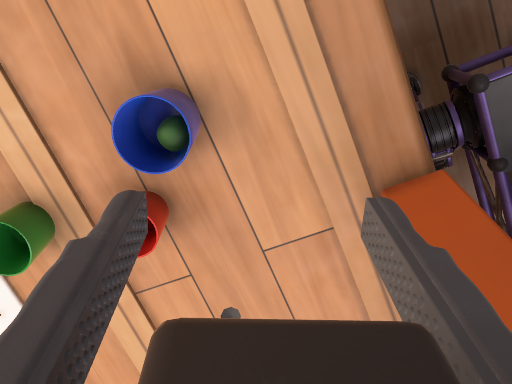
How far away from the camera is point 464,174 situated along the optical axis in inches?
54.47

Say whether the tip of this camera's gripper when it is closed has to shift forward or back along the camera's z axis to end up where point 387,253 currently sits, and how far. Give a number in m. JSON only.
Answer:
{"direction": "back", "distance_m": 0.028}

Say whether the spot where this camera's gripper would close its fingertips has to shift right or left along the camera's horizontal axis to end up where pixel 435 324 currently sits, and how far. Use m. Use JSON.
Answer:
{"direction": "right", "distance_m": 0.042}

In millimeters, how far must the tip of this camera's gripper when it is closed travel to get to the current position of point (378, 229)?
45

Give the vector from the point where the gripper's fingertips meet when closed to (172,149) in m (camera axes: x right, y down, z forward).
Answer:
(-0.097, -0.058, 0.353)

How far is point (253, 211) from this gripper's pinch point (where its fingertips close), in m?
0.42

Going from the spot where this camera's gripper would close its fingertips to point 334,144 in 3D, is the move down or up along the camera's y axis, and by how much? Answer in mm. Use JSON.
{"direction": "up", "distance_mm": 65}

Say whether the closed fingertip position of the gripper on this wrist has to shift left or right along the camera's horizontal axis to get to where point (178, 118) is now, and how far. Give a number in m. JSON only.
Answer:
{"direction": "left", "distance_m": 0.089}

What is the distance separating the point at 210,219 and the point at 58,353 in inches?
19.98

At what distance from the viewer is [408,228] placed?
143 mm

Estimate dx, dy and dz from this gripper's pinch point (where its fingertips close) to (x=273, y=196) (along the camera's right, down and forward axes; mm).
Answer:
(22, -3, 407)

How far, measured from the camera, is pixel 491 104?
745 millimetres

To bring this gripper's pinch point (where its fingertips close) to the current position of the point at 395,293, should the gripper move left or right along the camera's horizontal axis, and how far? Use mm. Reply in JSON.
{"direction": "right", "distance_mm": 41}

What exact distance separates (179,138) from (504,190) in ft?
1.98

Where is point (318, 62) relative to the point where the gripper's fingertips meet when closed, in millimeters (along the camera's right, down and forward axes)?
(70, -154, 335)

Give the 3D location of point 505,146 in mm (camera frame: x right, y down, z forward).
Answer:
(428, -78, 769)

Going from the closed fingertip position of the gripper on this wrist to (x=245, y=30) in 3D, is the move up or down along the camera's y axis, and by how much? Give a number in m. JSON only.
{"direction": "up", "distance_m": 0.190}

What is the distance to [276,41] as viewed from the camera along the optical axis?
49.9cm

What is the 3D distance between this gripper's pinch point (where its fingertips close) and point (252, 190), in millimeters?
406

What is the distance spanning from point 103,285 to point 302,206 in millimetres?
475
